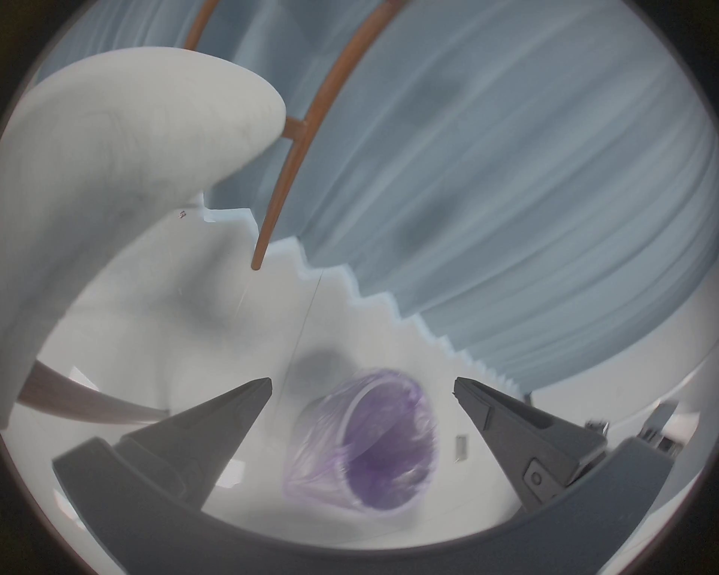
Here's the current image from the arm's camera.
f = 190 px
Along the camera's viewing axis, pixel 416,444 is 29.8 centimeters out.
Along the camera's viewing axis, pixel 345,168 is 42.5 centimeters out.
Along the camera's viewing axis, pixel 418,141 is 29.9 centimeters out.
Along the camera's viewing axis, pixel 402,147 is 32.3 centimeters out.
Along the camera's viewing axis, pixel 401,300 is 74.7 centimeters out.
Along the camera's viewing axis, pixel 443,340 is 91.9 centimeters out.
